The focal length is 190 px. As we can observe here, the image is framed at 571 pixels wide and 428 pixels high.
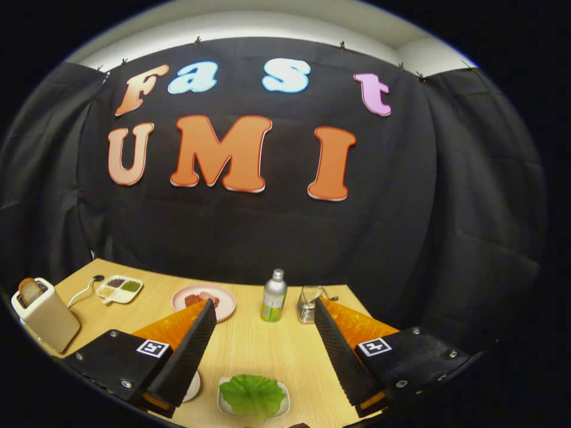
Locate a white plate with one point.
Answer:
[194,386]

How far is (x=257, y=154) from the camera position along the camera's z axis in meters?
0.66

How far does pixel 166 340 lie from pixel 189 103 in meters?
0.86

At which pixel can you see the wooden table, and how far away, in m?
[262, 351], 0.349 m

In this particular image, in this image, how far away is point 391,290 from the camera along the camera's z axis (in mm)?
794

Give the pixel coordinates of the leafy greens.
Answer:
(253, 395)

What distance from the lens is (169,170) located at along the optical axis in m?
0.66

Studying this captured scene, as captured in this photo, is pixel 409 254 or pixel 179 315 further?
pixel 409 254

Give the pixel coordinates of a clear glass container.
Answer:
[307,303]

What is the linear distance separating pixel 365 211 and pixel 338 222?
124 mm

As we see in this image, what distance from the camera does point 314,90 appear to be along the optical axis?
2.017ft

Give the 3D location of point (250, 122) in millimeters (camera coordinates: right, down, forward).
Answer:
(-117, -379, 625)

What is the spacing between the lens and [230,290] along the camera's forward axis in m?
0.60

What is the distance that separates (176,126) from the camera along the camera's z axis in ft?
2.02

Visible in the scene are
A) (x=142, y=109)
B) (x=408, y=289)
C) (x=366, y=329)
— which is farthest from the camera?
(x=408, y=289)

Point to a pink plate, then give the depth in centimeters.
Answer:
(223,298), 54.8 centimeters

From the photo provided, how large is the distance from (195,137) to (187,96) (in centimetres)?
24.1

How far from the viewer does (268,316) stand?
0.46 m

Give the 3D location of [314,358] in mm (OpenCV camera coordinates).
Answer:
(81, 385, 333)

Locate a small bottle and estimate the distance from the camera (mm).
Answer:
(273,296), 447 mm

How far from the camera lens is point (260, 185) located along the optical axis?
2.247ft

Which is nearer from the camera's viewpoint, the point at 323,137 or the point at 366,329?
the point at 366,329

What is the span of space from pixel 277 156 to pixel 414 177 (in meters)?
0.59
